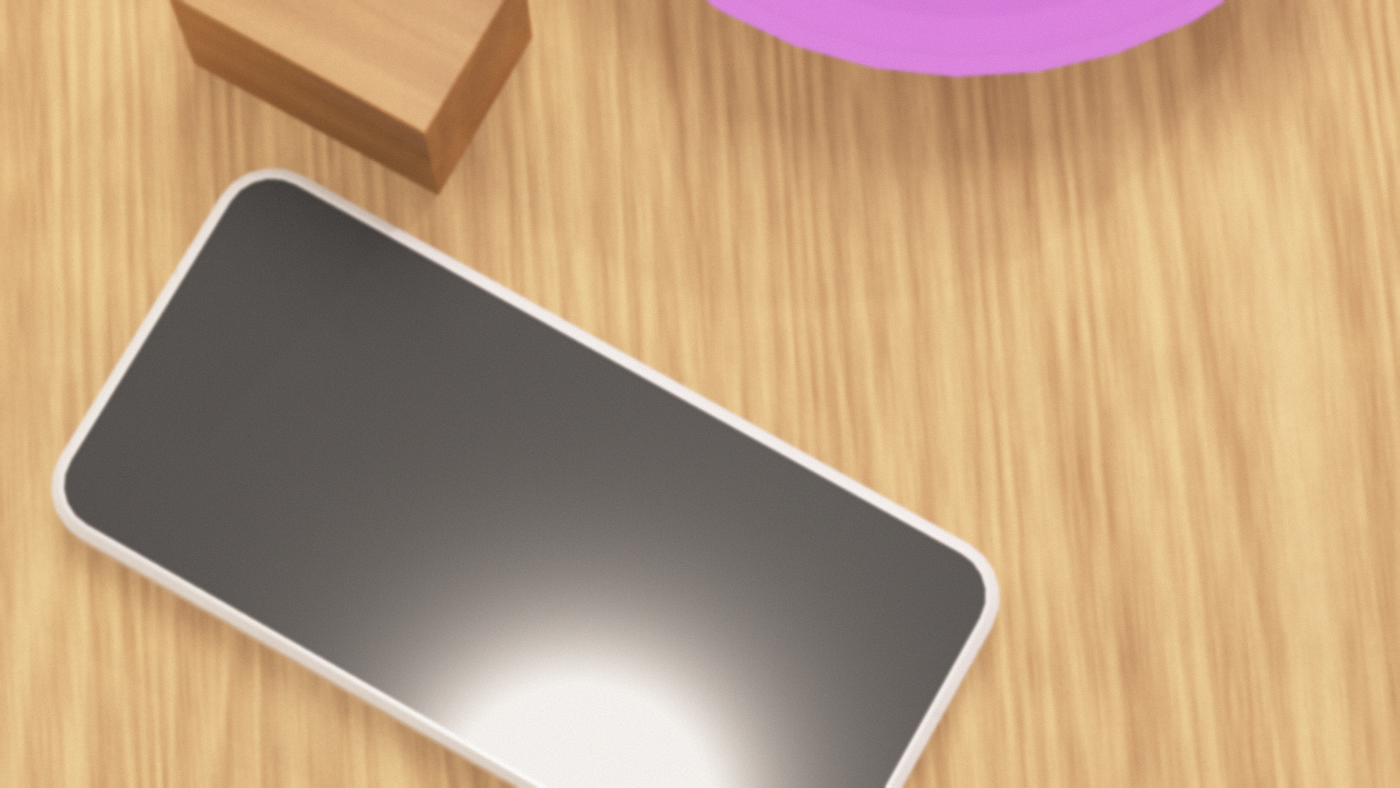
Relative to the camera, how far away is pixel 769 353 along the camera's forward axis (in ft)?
2.27

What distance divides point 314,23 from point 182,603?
9.6 cm

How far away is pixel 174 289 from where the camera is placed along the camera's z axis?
2.256 ft

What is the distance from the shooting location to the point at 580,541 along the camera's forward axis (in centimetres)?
67.8

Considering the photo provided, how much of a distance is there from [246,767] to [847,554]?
0.10m

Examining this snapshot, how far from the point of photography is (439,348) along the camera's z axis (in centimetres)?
68.5

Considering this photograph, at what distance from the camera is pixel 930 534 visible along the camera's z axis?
0.68m

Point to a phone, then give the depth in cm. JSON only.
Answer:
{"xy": [509, 521], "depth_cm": 67.9}

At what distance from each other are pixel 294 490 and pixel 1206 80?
0.544 feet

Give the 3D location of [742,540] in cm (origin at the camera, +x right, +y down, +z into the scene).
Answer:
(0.7, 2.3, 67.8)

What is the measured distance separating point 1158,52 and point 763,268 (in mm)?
76

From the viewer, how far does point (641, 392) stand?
0.68 metres

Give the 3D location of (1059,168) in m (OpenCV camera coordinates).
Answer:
(0.059, -0.037, 0.701)

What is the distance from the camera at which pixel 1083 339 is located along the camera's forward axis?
694 millimetres

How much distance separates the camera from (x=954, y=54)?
0.68 m
